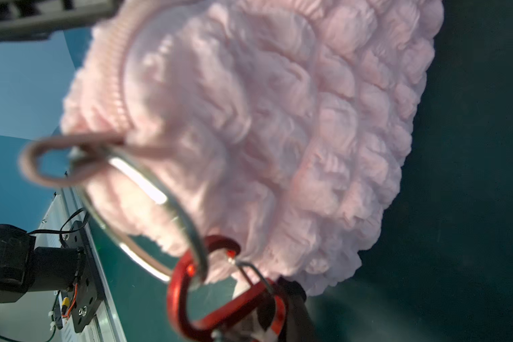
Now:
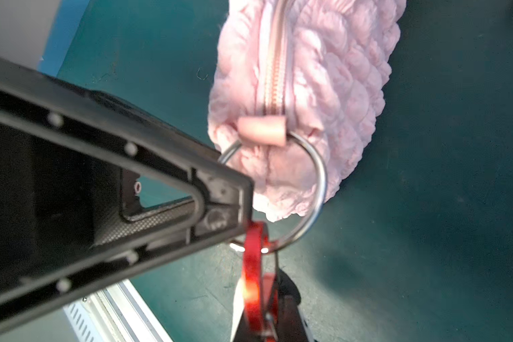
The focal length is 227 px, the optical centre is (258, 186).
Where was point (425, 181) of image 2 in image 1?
[504, 268]
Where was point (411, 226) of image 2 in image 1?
[485, 338]
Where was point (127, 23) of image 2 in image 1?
hidden
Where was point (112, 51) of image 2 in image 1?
hidden
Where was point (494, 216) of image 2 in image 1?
out of view
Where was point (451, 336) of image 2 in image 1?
out of view
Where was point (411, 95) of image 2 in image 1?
[469, 142]
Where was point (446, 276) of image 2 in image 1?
out of view
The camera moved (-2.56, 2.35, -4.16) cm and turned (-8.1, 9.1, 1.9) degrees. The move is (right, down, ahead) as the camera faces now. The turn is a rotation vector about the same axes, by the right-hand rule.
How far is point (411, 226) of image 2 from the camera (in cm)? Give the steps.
Same point in image 1: (485, 338)
Lens distortion: small, but non-square pixels can throw off triangulation
Depth by eye ~ 19.8 cm
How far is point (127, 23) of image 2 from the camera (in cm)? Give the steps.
Same point in image 1: hidden, so can't triangulate
Depth by eye ~ 42.9 cm
